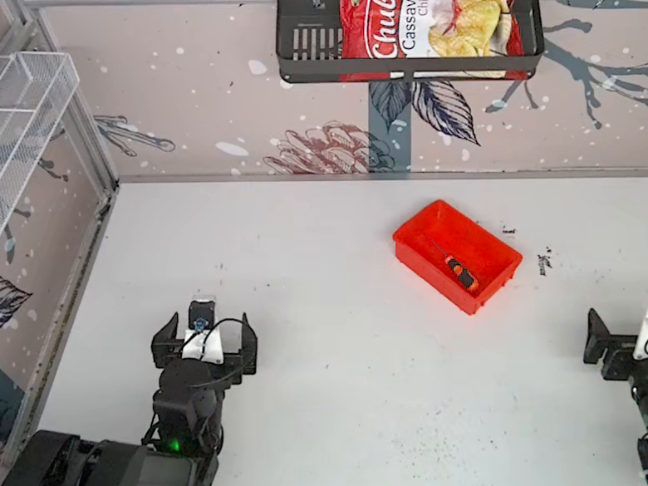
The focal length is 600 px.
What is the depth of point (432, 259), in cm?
103.4
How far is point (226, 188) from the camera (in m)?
1.22
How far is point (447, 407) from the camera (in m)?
0.92
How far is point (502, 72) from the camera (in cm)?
91.4
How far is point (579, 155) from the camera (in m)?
1.26
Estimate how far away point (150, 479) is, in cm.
57.1
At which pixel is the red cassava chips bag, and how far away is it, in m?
(395, 7), 0.890 m
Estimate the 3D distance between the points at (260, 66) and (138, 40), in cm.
20.9
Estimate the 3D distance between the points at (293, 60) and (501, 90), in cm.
42.2
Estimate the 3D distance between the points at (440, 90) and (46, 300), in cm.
82.0
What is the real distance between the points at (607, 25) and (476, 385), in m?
0.65
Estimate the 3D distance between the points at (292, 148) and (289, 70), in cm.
30.8
